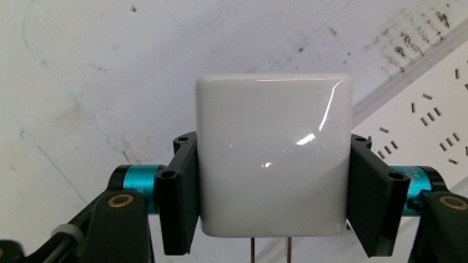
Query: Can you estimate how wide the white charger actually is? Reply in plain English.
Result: The white charger is approximately 5.1 cm in width.
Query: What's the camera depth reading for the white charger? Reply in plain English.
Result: The depth of the white charger is 8.9 cm.
